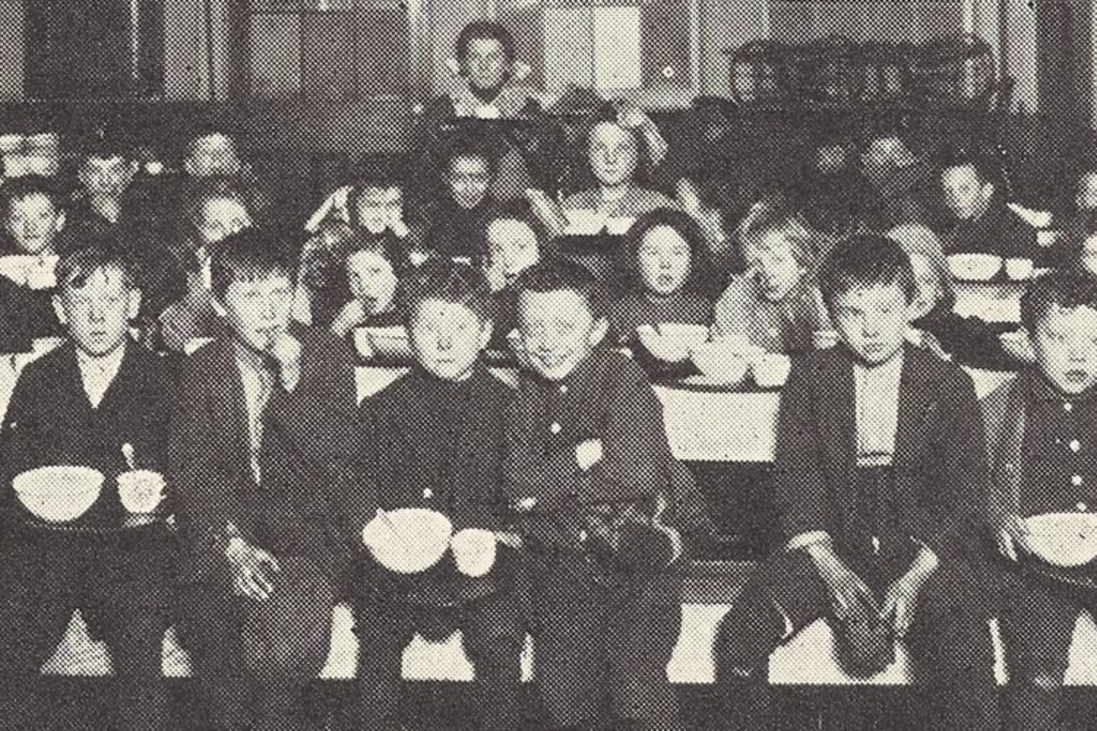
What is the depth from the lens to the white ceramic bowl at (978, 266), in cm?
597.7
